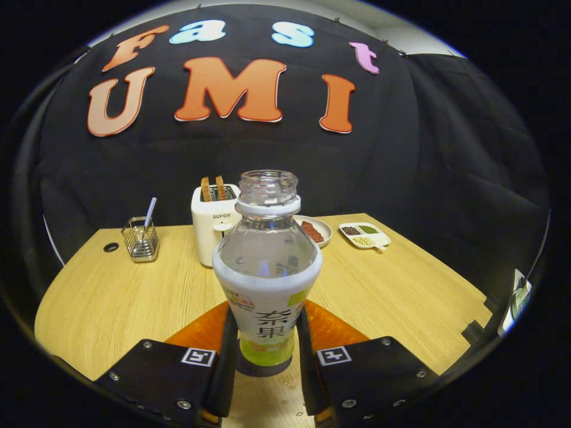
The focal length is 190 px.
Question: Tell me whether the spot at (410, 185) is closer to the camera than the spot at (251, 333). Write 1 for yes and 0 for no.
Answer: 0

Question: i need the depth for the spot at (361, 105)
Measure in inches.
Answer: Roughly 26.7 inches

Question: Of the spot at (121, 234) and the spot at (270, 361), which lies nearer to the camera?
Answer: The spot at (270, 361)

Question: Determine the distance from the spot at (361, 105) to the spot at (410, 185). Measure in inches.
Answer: Roughly 23.4 inches

